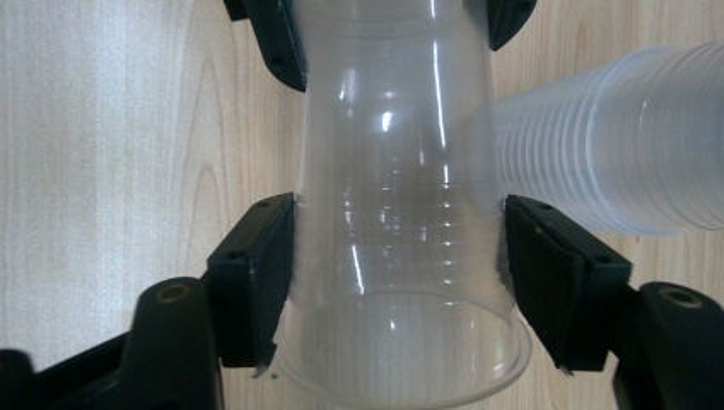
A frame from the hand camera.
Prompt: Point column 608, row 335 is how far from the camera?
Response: About 7.0 centimeters.

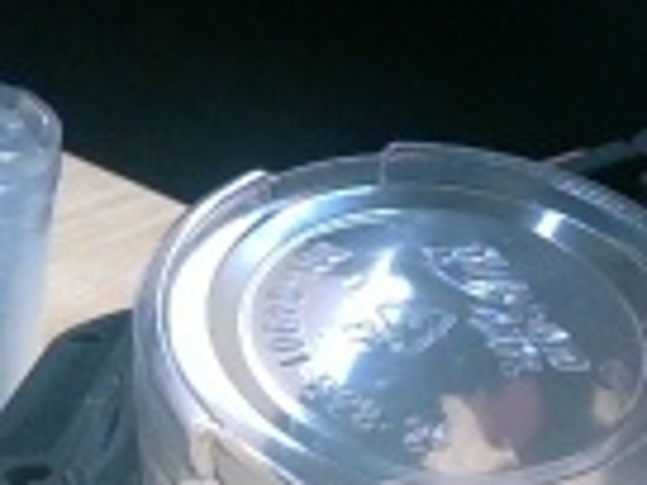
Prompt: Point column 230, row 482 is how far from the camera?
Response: About 7.6 centimeters.

